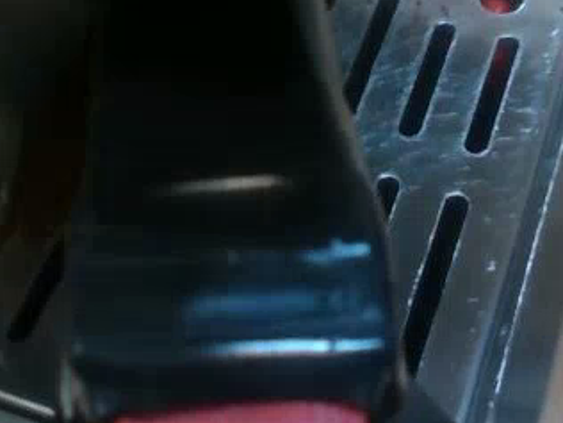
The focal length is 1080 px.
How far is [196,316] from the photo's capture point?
0.08m

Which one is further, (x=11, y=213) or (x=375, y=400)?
(x=11, y=213)

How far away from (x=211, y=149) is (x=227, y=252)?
0.01 meters

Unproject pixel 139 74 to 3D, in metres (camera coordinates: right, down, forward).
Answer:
(-0.013, -0.012, 0.096)

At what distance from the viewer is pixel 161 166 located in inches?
3.52

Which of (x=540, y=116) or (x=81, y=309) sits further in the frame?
(x=540, y=116)

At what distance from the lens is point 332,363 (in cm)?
8.3

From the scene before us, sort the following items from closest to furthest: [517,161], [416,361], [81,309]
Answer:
[81,309], [416,361], [517,161]

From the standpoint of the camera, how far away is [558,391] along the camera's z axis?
23.5 centimetres

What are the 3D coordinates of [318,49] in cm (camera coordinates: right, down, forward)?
(0.3, -1.5, 9.8)

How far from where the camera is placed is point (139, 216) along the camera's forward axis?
87 millimetres

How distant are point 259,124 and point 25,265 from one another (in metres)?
0.16

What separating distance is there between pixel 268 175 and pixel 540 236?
164 millimetres

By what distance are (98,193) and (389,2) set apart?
202mm

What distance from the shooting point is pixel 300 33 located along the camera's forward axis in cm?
9.9

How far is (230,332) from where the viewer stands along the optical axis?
8.2 centimetres

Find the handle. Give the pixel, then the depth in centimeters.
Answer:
[207,95], 9.4 centimeters

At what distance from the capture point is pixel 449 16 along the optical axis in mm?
275
